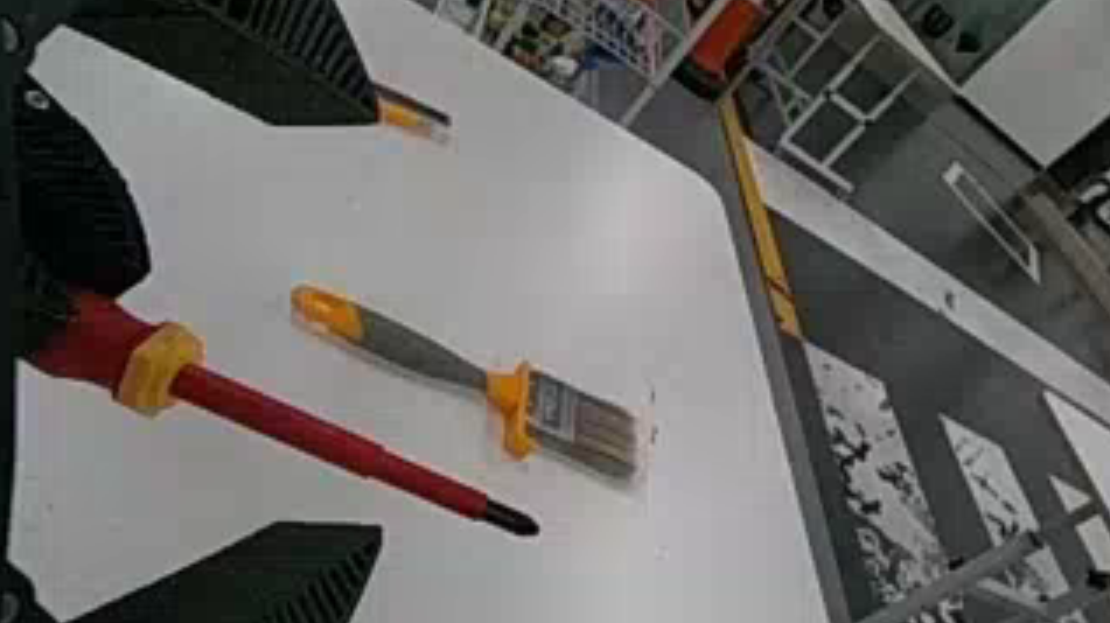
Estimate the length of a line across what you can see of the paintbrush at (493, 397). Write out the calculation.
Real size ≈ 22.1 cm
Opposite edges: (294, 308), (635, 462)
Apparent size = √((635 − 294)² + (462 − 308)²) = 374 px
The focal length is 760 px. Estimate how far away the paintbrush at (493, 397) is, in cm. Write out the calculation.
Distance = focal length × real size ÷ apparent size = 760 × 22.1 ÷ 374 = 44.9 cm
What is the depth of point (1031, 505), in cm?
285.6
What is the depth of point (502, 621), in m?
0.376
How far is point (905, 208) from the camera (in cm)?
452.7
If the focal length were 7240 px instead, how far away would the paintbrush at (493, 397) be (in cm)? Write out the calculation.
Distance = focal length × real size ÷ apparent size = 7240 × 22.1 ÷ 374 = 427.8 cm
